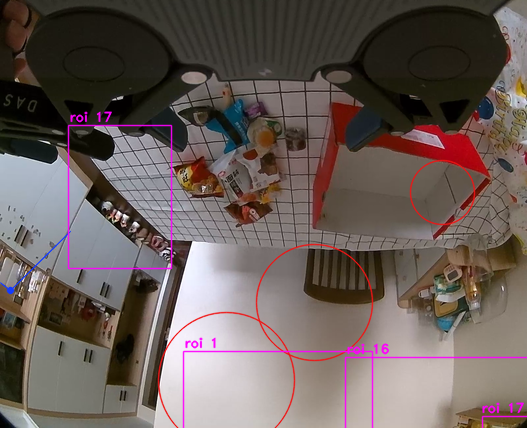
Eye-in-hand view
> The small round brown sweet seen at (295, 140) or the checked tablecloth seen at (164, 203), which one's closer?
the small round brown sweet
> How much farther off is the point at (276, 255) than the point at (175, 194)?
approx. 81.7cm
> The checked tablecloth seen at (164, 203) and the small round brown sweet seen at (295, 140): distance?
approx. 42.9cm
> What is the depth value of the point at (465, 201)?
approx. 32.5cm
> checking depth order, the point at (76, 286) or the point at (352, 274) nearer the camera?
the point at (352, 274)
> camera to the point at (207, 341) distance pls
approx. 117.5cm
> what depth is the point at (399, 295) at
approx. 107.7cm
